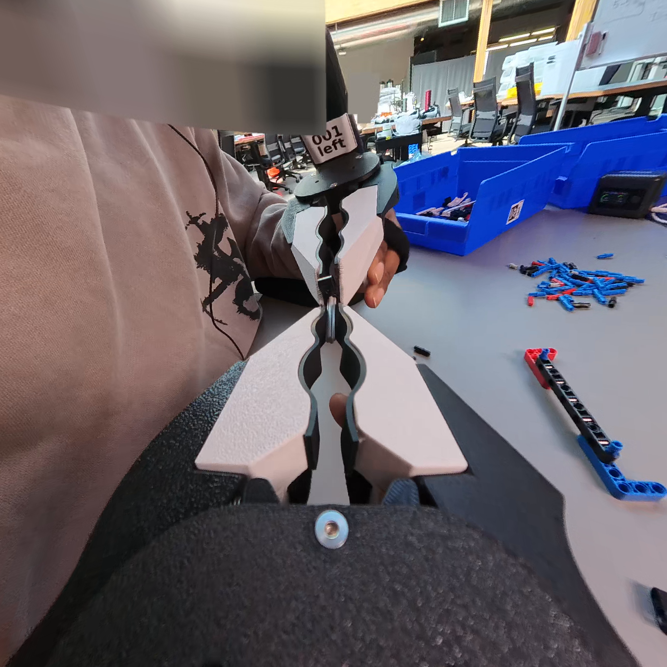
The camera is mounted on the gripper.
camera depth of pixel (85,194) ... 168 millimetres
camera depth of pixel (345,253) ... 158 millimetres
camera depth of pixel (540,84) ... 3288 millimetres
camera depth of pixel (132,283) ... 194 millimetres
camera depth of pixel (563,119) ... 2825 millimetres
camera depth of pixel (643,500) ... 153 millimetres
